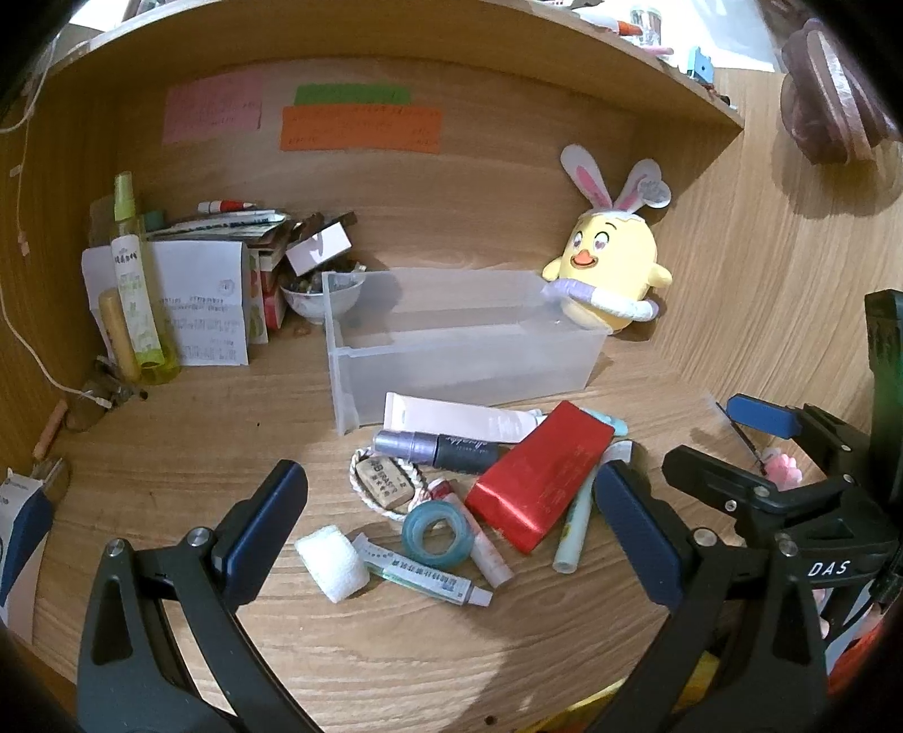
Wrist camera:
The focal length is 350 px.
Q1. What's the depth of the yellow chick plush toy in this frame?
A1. Approximately 401 mm

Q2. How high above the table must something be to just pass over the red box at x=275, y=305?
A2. Approximately 54 mm

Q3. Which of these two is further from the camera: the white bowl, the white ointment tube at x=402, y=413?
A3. The white bowl

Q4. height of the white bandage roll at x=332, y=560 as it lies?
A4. Approximately 37 mm

